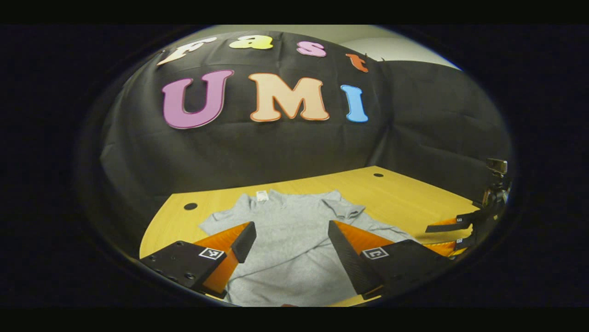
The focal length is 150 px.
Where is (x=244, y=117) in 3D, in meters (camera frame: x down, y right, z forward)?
(-0.219, -0.186, 0.496)

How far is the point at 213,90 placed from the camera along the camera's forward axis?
404mm

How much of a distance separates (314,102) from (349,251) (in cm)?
65.9

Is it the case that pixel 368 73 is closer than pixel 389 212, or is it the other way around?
pixel 389 212

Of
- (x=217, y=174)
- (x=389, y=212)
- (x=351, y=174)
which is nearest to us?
(x=389, y=212)

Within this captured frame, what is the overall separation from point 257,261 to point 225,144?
0.457 meters

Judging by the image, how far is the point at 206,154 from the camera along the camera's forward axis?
1.584 feet

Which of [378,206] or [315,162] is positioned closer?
[378,206]

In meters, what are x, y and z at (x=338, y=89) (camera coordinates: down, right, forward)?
(-0.451, 0.223, 0.612)

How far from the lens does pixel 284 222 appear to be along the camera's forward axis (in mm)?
325

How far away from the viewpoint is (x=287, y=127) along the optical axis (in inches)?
23.08

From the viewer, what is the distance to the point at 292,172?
65.7cm

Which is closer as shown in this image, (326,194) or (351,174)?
(326,194)

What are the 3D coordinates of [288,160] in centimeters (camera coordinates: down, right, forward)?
(-4.2, -2.4, 63.2)

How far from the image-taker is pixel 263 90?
48.0 centimetres

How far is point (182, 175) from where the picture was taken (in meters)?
0.464

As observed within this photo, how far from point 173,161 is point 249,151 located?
32.4 cm

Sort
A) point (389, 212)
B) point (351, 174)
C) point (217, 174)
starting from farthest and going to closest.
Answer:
point (351, 174) > point (217, 174) > point (389, 212)

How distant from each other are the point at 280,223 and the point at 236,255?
25.3cm

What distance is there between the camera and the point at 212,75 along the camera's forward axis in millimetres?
381

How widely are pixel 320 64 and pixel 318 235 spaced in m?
0.801

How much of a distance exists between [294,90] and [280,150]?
0.982ft

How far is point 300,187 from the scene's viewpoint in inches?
22.98
